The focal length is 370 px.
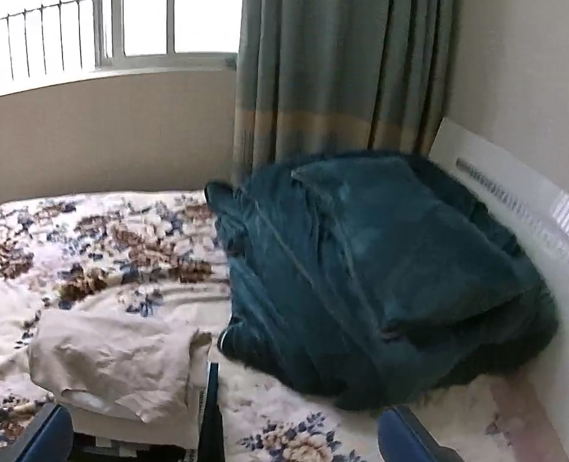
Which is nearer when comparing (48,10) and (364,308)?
(364,308)

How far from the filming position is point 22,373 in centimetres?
63.3

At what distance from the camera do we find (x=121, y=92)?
4.802 ft

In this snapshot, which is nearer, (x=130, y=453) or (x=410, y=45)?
(x=130, y=453)

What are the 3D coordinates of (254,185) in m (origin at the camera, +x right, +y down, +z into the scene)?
(-0.098, -0.153, 1.259)

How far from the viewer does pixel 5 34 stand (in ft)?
4.450

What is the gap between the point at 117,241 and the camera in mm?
1163

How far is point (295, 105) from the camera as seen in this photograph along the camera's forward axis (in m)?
1.470

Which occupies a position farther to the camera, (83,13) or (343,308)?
(83,13)

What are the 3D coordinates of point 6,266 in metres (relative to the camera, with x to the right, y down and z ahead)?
(-0.888, 0.080, 0.971)

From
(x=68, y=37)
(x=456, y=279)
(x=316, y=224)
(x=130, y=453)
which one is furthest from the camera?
(x=68, y=37)

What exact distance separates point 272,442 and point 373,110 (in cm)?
129.9

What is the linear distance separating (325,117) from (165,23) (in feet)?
2.681

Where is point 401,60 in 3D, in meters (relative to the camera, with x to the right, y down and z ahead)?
(0.495, -0.710, 1.382)

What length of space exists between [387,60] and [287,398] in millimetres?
1296

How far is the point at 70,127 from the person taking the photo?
149.1 cm

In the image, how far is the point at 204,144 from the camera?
163.0cm

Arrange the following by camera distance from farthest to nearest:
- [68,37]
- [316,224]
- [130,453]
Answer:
[68,37] → [316,224] → [130,453]

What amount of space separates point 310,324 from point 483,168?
2.766 ft

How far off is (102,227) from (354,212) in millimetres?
861

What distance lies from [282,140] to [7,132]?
4.331 feet

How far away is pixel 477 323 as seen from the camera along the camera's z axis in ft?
2.485

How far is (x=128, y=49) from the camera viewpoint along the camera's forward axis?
59.33 inches
